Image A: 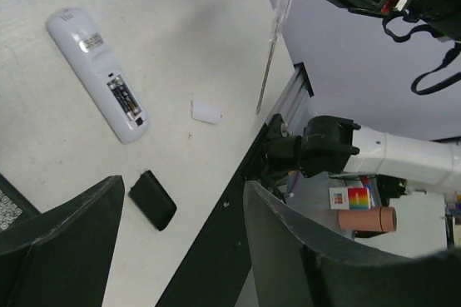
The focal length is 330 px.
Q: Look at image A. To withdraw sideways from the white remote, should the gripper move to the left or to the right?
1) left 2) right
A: 2
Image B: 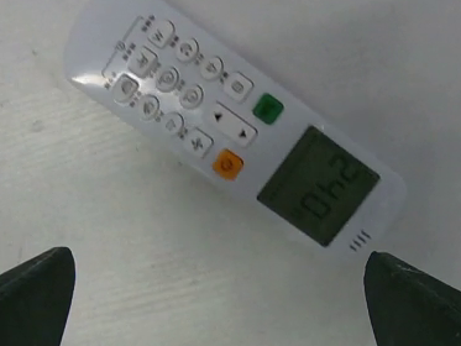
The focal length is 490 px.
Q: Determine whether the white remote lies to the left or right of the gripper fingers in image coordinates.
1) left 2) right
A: 1
